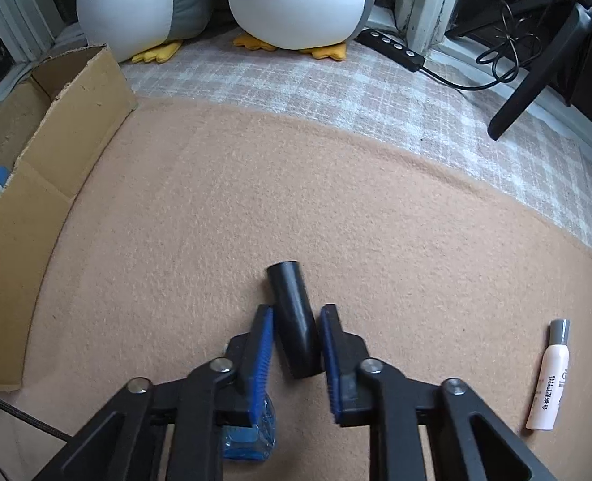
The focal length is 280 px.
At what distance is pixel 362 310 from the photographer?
0.427 feet

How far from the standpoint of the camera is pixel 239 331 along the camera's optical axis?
0.416ft

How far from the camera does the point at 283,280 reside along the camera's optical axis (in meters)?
0.120

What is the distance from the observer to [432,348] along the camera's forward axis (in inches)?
4.80

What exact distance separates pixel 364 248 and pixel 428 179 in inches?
2.60

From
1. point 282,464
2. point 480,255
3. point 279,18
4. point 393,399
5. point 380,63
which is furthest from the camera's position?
point 380,63

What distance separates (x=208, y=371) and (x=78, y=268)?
0.132 m

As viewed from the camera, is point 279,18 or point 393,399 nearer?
point 393,399

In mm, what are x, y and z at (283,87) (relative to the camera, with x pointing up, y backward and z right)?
(118, -189, -9)

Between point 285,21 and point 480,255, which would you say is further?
point 285,21

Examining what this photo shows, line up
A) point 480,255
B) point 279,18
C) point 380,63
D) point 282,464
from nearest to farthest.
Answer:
1. point 282,464
2. point 480,255
3. point 279,18
4. point 380,63

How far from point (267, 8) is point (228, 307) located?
0.212 metres

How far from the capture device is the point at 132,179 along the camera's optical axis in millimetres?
158

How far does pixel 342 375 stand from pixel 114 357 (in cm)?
12.5

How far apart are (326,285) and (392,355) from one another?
0.049 meters

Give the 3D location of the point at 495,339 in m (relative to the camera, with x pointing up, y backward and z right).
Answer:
(-0.057, -0.121, 0.114)

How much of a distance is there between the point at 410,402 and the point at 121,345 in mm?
142

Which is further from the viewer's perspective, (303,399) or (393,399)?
(303,399)

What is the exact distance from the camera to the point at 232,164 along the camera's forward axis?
16.0 cm

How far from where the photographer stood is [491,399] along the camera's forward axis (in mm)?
108

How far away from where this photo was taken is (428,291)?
5.22 inches

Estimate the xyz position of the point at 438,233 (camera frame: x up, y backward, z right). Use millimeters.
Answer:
(4, -144, 82)

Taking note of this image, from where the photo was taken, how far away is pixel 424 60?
0.655ft
